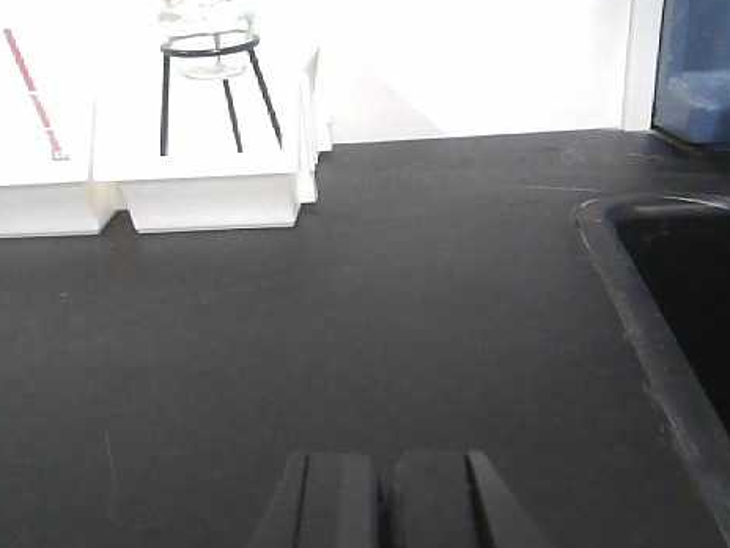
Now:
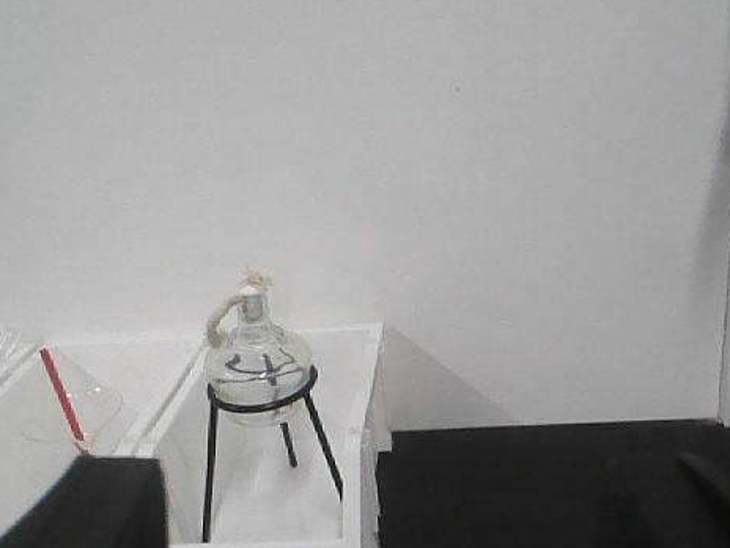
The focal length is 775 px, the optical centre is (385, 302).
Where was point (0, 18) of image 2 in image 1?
out of view
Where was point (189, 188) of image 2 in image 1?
out of view
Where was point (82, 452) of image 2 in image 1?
[48, 137]
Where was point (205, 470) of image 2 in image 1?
[161, 132]
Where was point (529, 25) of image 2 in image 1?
out of view
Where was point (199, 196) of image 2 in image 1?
out of view
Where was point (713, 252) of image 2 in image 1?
out of view
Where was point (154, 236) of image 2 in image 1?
out of view
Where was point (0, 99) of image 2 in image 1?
out of view
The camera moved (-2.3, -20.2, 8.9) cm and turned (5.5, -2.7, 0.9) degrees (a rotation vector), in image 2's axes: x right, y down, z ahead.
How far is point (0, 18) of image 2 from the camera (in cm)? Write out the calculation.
Same point in image 1: out of view, so can't triangulate
Depth by eye: about 59.3 cm
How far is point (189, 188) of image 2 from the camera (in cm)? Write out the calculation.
Same point in image 1: out of view, so can't triangulate
Depth by eye: about 63.5 cm
